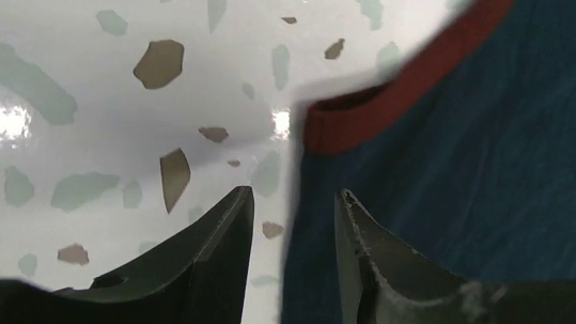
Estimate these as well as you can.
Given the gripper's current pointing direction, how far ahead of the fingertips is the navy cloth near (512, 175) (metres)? around 0.064 m
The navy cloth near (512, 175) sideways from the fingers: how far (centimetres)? 12.8 cm right
